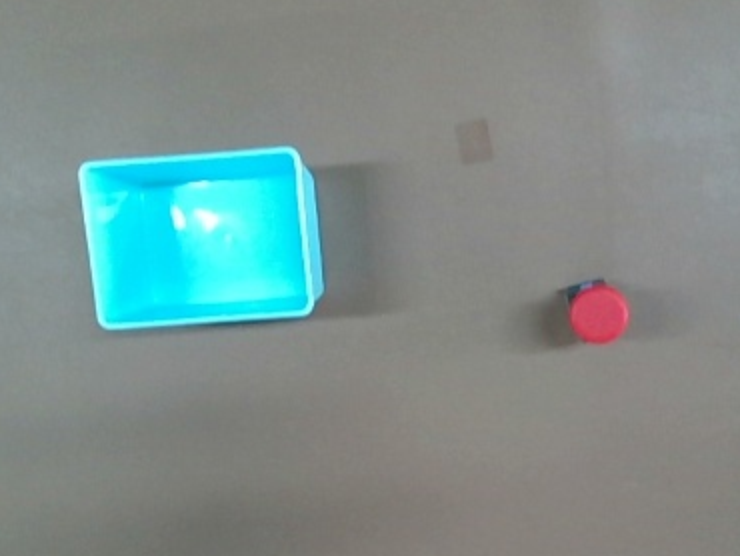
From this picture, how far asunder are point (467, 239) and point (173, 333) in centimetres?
23.1

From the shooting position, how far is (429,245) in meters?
0.578

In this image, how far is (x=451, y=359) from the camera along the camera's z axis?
578 mm

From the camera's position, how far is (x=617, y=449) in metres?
0.562

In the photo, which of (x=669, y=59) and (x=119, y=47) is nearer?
(x=669, y=59)

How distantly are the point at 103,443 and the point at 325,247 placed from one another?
229 millimetres

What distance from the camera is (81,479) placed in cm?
61.9

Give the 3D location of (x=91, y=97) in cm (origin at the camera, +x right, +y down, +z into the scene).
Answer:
(-19.9, -12.9, 60.8)

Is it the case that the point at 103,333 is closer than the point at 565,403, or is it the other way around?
the point at 565,403

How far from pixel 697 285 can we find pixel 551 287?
10.9 cm

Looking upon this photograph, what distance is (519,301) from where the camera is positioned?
0.570 m

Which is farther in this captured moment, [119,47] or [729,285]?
[119,47]

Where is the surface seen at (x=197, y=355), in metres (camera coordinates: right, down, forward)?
(-0.128, 0.059, 0.604)

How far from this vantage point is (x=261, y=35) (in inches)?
23.20

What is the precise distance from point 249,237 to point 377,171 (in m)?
0.107

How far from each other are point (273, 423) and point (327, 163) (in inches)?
7.82

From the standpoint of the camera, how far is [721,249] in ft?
1.797

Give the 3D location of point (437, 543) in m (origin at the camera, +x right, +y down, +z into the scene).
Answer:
(0.051, 0.205, 0.583)

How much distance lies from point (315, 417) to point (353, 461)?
44 mm

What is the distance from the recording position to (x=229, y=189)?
1.959 feet

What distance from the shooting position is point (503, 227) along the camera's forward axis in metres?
0.570
